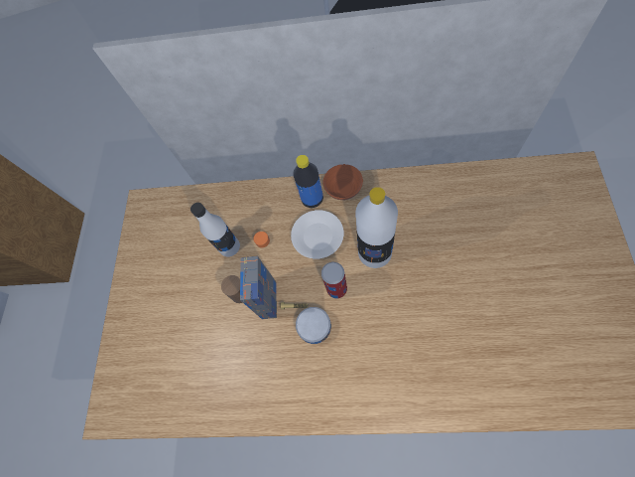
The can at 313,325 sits 0.96 m from the camera.
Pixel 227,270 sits 1.08 m from the camera.
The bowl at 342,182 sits 1.15 m from the camera.
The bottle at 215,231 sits 0.97 m from the camera.
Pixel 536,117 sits 1.42 m from the camera.
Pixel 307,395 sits 0.94 m from the camera.
